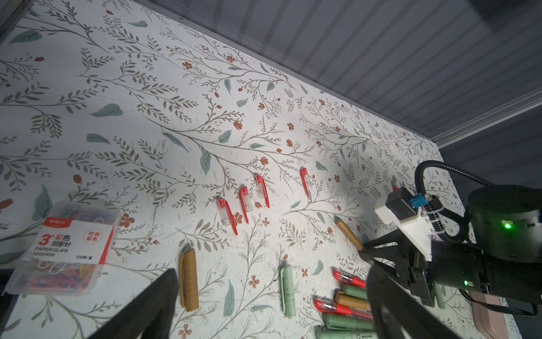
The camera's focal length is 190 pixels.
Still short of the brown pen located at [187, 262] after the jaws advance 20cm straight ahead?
no
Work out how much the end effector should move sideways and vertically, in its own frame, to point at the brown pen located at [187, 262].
94mm left and 95mm down
